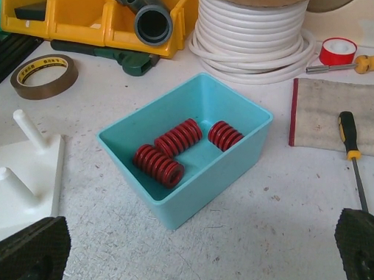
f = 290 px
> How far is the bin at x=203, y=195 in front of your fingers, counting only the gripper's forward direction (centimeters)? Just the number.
14.3
